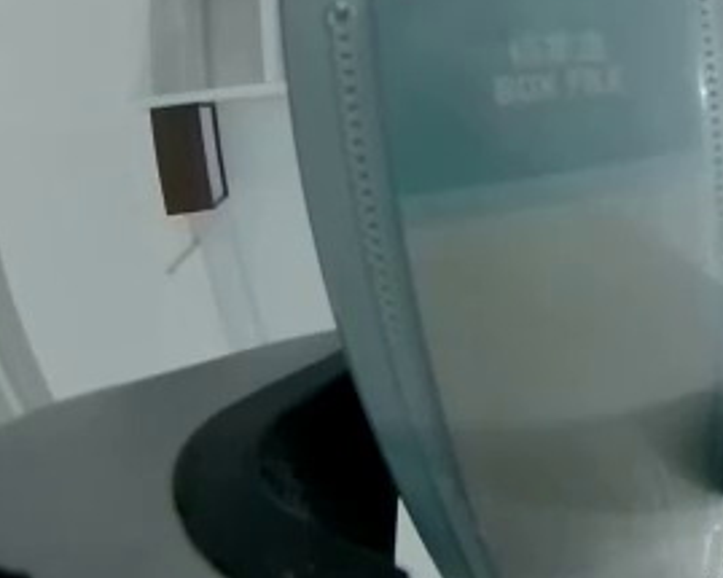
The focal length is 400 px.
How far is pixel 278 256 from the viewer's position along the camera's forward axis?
1.019 m

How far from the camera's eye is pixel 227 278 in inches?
40.49

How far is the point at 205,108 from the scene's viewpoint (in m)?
0.828

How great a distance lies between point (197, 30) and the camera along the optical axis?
798mm

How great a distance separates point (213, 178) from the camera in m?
0.875

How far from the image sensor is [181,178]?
0.792 meters

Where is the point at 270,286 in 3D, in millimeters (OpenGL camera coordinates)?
(-211, 2, -1049)

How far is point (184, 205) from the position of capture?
81.2 cm

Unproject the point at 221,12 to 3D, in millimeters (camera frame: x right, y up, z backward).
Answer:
(-344, 534, -781)

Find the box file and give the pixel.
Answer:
(538, 224)

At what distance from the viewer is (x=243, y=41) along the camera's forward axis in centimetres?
81.0
